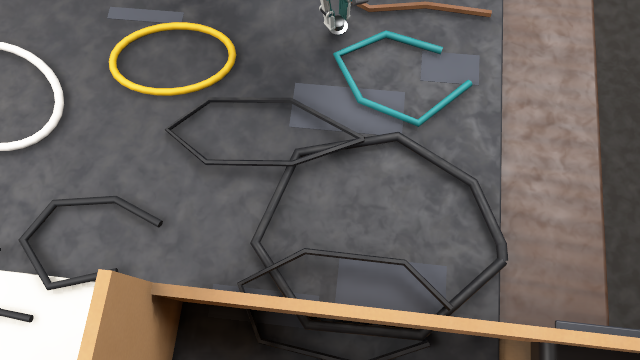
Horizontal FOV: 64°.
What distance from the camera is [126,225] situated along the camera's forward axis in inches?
39.24

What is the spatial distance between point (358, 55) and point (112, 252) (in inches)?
25.15

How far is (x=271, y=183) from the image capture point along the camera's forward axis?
3.316ft

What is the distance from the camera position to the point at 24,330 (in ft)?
3.068

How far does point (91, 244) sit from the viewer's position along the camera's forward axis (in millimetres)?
988

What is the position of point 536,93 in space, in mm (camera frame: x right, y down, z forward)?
(450, -180, 1059)

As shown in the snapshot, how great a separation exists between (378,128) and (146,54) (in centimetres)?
52.9

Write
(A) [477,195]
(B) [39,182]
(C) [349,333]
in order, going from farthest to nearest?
(B) [39,182], (A) [477,195], (C) [349,333]

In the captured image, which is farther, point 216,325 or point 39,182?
point 39,182

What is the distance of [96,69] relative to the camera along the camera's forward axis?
3.614 feet

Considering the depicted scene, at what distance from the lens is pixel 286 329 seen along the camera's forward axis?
3.043 ft

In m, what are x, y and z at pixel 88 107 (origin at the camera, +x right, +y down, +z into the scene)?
(-0.489, -0.153, 1.075)

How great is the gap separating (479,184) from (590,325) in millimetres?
303

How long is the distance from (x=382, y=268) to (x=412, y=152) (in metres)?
0.240

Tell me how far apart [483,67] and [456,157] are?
21.2 cm

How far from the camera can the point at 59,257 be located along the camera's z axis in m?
0.983

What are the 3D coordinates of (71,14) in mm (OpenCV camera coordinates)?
(-559, -372, 1145)

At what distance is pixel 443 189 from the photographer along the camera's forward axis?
0.994 meters

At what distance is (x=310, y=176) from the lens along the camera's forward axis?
1.012 meters

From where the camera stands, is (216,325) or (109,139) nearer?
(216,325)

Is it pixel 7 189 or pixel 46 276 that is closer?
pixel 46 276

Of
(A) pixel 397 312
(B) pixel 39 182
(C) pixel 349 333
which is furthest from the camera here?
(B) pixel 39 182

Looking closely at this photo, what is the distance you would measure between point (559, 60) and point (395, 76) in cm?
35.1
